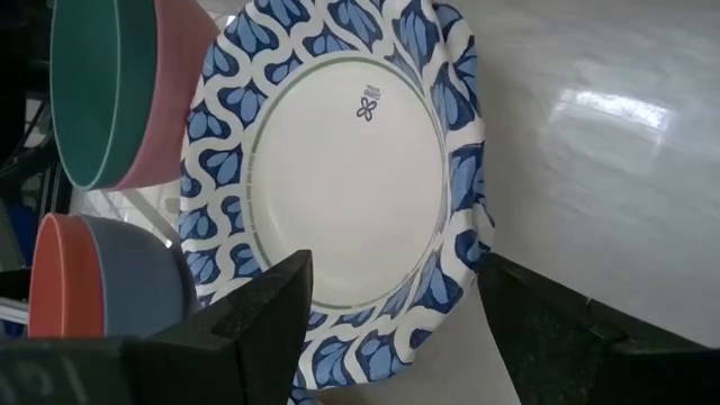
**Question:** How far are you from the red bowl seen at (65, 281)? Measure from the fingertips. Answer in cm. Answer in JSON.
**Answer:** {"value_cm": 23.0}

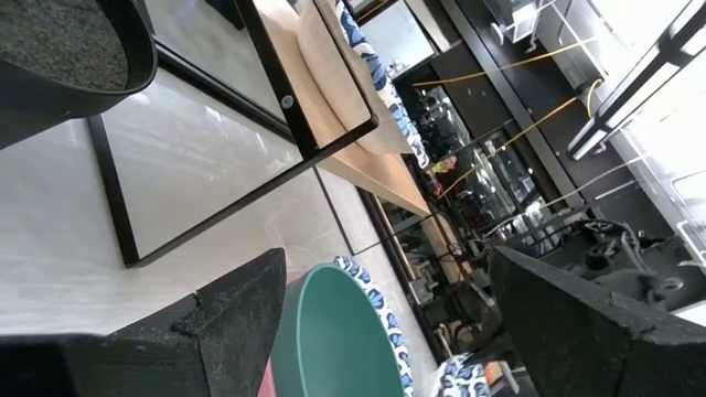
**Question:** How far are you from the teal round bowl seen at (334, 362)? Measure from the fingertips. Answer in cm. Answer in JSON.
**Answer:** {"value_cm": 20.7}

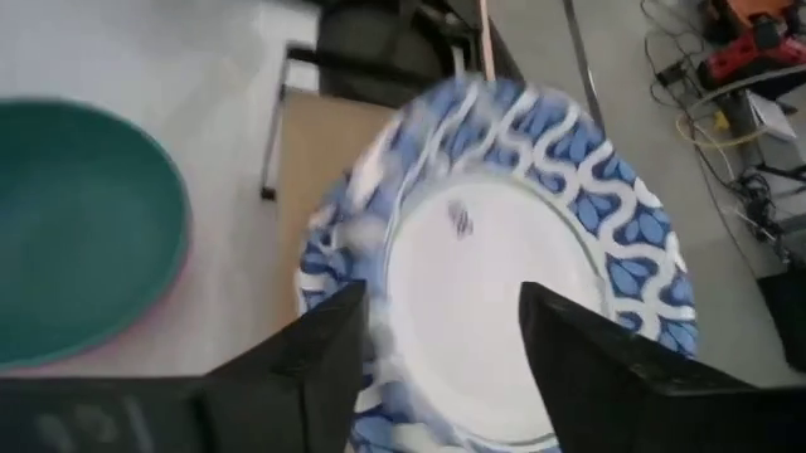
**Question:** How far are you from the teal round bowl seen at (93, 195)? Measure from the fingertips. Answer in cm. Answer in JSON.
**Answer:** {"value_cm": 27.2}

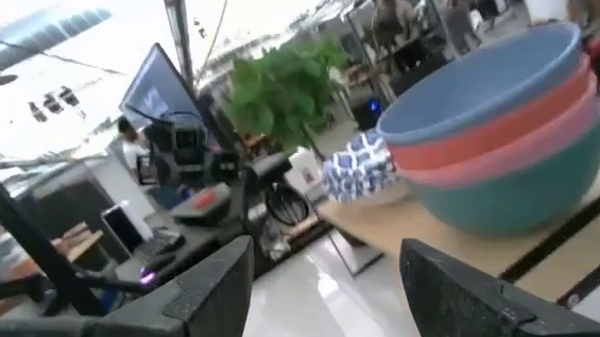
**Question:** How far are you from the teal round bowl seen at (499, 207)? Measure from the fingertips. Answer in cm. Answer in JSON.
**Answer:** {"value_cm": 20.1}

